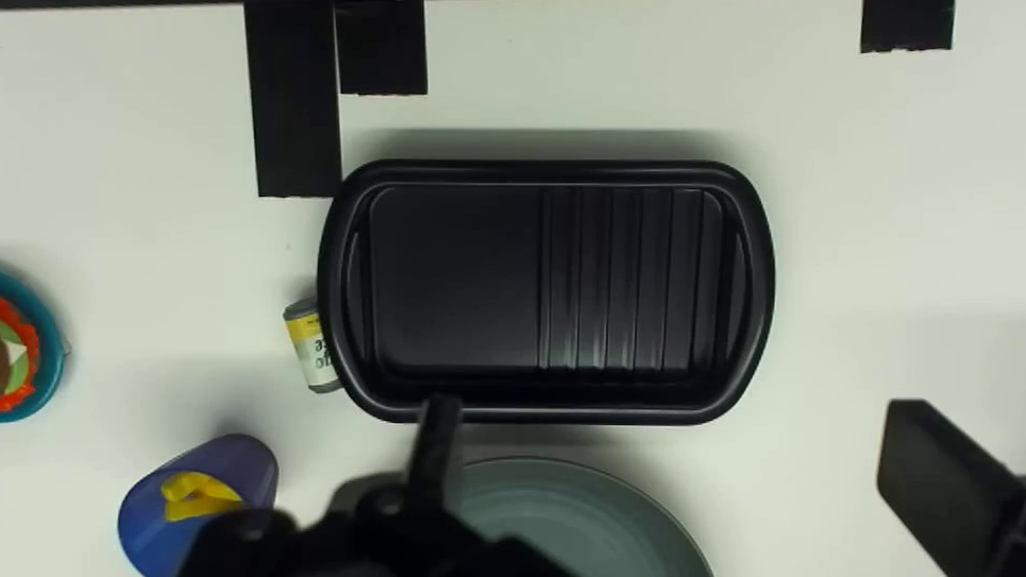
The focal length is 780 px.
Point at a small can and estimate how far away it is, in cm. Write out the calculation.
Location: (299, 315)
Endpoints: (297, 302), (324, 393)
Size in pixels = √((324 − 297)² + (393 − 302)²) = 95 px
Real size ≈ 5.6 cm
Distance = focal length × real size ÷ size in pixels = 780 × 5.6 ÷ 95 = 46.0 cm
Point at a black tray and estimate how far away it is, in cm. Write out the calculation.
Location: (544, 288)
Endpoints: (318, 290), (772, 293)
Size in pixels = √((772 − 318)² + (293 − 290)²) = 454 px
Real size ≈ 25.6 cm
Distance = focal length × real size ÷ size in pixels = 780 × 25.6 ÷ 454 = 44.0 cm
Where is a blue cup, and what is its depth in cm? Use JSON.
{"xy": [162, 520], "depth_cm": 44.4}
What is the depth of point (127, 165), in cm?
45.5
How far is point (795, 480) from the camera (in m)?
0.499
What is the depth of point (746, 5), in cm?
42.7
